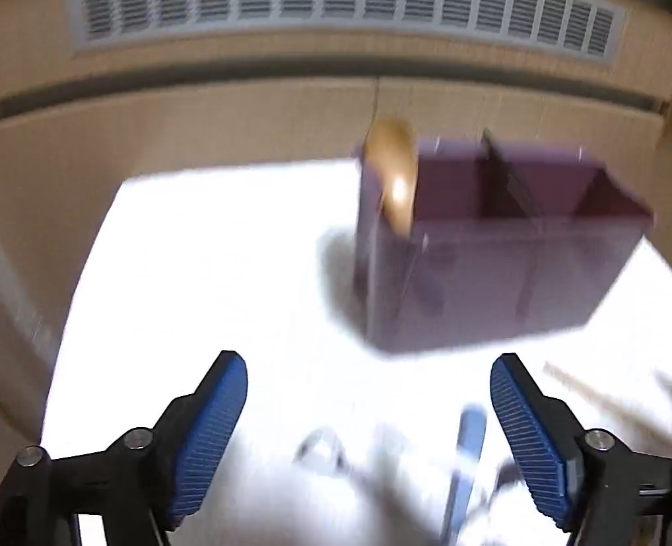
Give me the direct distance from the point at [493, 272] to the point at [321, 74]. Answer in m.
0.269
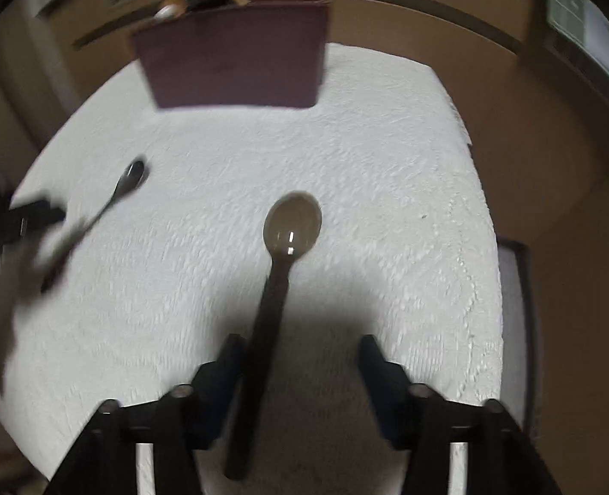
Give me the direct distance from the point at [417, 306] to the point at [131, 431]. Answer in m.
0.144
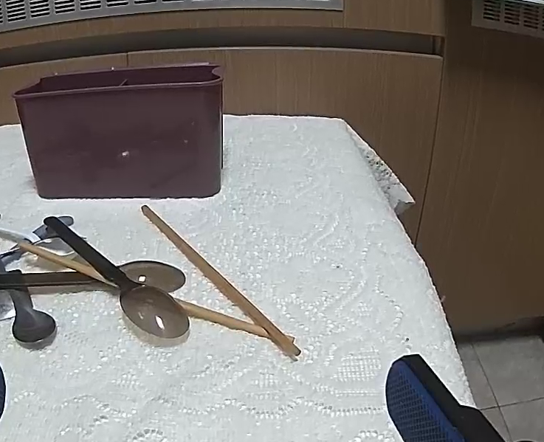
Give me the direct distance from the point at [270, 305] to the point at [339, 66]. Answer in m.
0.414
